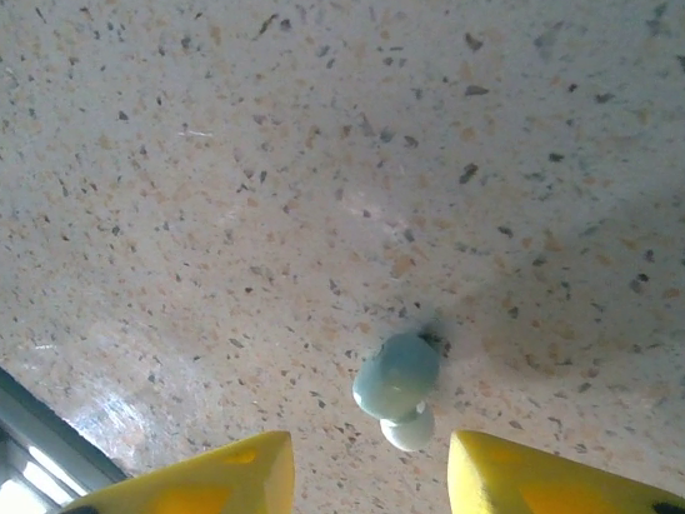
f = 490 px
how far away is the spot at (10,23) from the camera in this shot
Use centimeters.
Approx. 13 cm.
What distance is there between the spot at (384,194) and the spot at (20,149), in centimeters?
Approx. 12 cm.
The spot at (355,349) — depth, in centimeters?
Approx. 12 cm.
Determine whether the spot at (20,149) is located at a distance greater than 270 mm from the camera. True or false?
False.
